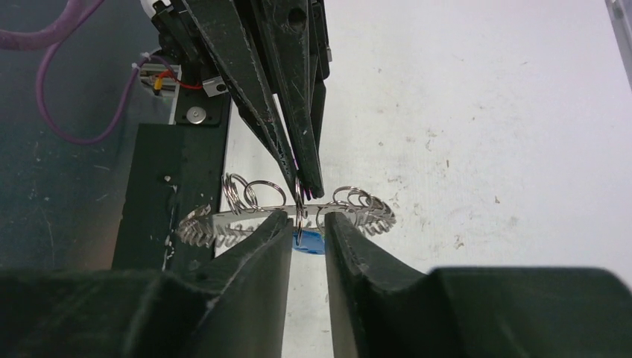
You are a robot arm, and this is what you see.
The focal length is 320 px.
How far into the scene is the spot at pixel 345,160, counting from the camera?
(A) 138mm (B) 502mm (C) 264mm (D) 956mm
B
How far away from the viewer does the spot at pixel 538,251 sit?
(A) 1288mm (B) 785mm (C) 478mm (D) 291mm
C
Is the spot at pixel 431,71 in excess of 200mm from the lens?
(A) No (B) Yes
B
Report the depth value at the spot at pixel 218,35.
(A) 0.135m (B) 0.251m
A
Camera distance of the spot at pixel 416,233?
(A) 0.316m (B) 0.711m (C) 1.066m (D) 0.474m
D
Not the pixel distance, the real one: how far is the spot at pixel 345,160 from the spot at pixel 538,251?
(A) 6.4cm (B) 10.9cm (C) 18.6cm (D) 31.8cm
D
